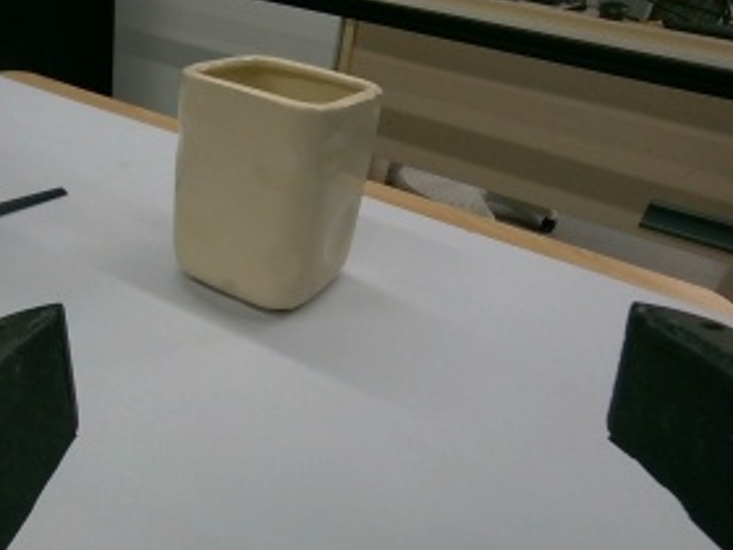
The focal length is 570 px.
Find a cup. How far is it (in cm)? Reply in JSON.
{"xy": [276, 113], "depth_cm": 23.5}
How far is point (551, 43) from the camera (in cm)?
97.1
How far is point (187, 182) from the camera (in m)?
0.274
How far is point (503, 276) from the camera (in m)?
0.366
